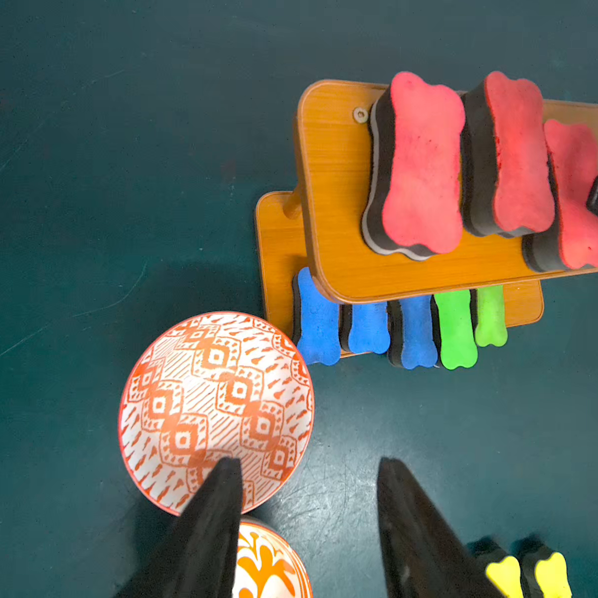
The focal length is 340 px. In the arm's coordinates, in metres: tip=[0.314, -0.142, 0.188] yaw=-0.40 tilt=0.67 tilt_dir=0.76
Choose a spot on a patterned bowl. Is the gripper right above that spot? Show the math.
Patterned bowl: at (218, 393)
Going straight down, the gripper lands at: (244, 393)
Gap right in the picture ~ -0.019 m
Gap up in the picture ~ 0.001 m
Picture right, in the arm's axes = (cos(yaw), sin(yaw)) = (cos(-0.40), sin(-0.40)) = (0.921, -0.389)
Picture up, in the arm's axes = (-sin(yaw), cos(yaw)) = (0.389, 0.921)
Move = gap right * picture right + gap up * picture up = -0.019 * (0.921, -0.389) + 0.001 * (0.389, 0.921) = (-0.017, 0.008) m
Goal = tip + move = (0.314, -0.142) + (-0.017, 0.008) = (0.297, -0.134) m
Length of the move = sqrt((-0.017)**2 + 0.008**2) = 0.019 m
Lined up (within 0.02 m)? 0.019 < 0.02, so yes
